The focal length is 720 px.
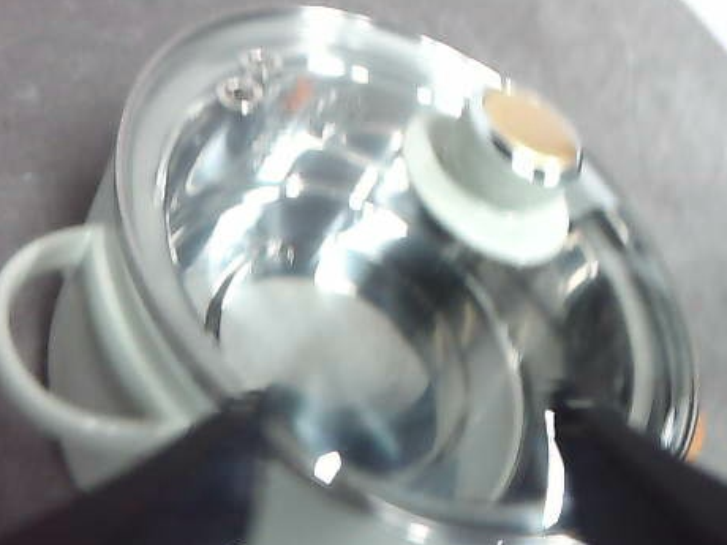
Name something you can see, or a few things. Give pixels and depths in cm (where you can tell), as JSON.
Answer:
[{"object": "pot", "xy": [68, 357], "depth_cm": 25.9}, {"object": "glass lid", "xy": [369, 278]}]

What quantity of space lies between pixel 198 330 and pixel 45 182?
0.225 m

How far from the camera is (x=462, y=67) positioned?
0.350 metres

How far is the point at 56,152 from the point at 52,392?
0.551 feet

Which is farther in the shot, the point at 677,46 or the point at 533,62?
the point at 677,46

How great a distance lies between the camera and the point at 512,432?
0.334 metres

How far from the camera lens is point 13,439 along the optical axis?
12.08 inches

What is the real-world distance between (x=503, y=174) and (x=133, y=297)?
0.119m

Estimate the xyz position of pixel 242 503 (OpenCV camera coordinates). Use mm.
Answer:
(-19, 37, 116)

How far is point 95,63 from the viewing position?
0.454 meters

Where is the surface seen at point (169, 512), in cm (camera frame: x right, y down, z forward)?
(-2.3, 2.9, 9.0)

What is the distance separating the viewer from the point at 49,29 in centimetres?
45.6

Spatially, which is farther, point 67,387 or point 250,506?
point 67,387

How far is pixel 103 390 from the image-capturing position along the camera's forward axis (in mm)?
232

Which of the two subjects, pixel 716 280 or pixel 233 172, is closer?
pixel 233 172

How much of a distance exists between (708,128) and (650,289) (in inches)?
23.53

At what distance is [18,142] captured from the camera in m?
0.395

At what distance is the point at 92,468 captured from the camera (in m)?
0.259
